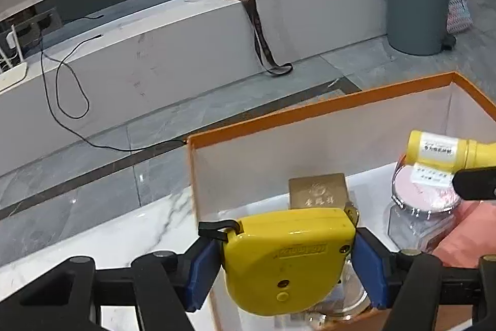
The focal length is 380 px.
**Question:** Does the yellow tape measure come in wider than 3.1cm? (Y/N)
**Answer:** Y.

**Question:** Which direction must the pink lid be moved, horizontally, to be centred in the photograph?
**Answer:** left

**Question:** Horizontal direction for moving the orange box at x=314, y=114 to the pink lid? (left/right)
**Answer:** right

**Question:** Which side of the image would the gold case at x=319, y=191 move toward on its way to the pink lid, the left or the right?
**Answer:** right

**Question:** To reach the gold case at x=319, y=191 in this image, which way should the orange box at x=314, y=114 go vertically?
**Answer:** down

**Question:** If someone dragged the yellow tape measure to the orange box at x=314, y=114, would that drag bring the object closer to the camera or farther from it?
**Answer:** farther

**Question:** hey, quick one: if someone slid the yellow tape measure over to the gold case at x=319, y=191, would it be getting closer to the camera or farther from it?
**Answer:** farther

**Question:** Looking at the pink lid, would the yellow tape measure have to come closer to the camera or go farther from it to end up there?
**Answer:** farther

